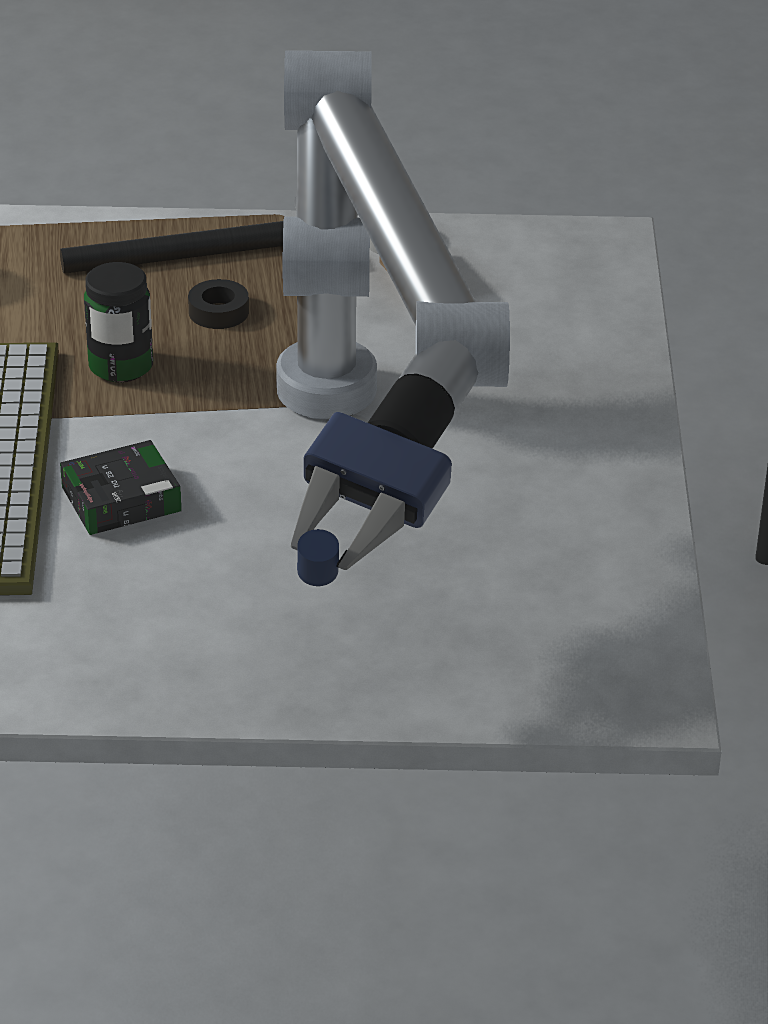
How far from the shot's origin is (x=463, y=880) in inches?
121.72

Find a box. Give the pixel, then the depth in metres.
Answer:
(120, 487), 2.226 metres

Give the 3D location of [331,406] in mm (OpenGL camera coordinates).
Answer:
(-48, 96, -2344)

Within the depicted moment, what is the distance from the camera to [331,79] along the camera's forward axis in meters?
2.25

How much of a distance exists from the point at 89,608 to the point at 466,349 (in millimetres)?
380

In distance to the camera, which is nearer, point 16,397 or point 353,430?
point 353,430

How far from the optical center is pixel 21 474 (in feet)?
7.41

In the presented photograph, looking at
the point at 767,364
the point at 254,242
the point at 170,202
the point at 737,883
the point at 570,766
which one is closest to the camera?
the point at 570,766

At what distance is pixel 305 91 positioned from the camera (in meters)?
2.25

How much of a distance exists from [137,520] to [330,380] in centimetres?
23.7

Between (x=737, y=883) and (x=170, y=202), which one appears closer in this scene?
(x=737, y=883)

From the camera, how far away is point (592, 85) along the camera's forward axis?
4646 millimetres

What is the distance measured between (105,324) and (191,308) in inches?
5.56

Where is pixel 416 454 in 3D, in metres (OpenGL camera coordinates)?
(0.026, 0.046, -2.049)

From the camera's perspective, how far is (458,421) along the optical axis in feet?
7.74

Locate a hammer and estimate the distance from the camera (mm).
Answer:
(174, 246), 2549 mm

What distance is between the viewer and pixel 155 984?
2956 millimetres

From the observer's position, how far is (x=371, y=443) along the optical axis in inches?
80.90

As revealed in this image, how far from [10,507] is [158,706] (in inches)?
10.78
